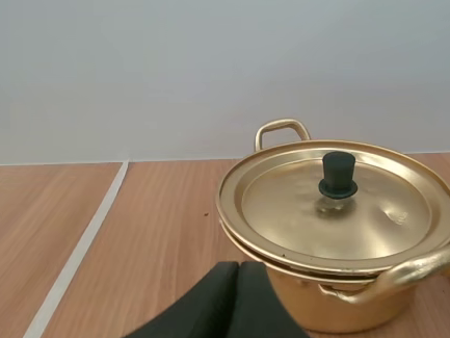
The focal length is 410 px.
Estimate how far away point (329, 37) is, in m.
0.431
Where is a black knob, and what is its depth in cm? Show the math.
Position in the image: (337, 184)
Edge pixels: (338, 151), (338, 199)
Size in pixels = 199 - 151 = 48 px
Physical size: about 3.3 cm
Depth = focal length * physical size / size in pixels = 410 * 3.3 / 48 = 28.2 cm
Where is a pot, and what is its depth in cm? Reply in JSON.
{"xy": [351, 223], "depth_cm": 25.8}
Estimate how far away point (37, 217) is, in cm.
39.4
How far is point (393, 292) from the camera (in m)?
0.208
